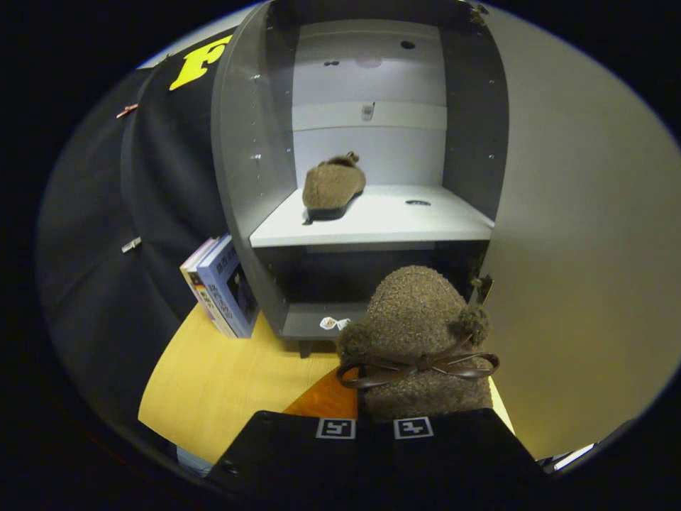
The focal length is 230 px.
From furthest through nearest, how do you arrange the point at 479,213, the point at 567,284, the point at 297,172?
1. the point at 297,172
2. the point at 479,213
3. the point at 567,284

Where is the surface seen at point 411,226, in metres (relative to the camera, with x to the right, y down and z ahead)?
(0.090, -0.044, 0.286)

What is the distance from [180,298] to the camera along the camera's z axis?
0.79m

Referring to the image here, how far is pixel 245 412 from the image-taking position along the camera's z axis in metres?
0.32

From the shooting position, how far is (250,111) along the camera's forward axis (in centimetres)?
24.2

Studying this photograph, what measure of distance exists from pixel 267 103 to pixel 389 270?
0.46 meters

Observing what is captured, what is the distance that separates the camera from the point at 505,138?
0.675 feet

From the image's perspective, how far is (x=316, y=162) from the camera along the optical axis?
0.48m

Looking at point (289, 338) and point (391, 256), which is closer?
point (289, 338)

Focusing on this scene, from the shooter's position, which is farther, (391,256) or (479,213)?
(391,256)

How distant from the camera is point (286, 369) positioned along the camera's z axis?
421mm

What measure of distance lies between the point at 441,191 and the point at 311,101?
365mm

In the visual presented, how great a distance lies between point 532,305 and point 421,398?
203 millimetres

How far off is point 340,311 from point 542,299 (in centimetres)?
32.6

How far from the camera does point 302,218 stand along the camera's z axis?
0.33 metres

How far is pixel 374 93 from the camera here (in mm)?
377

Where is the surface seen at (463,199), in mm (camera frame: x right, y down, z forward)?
(222, -123, 374)
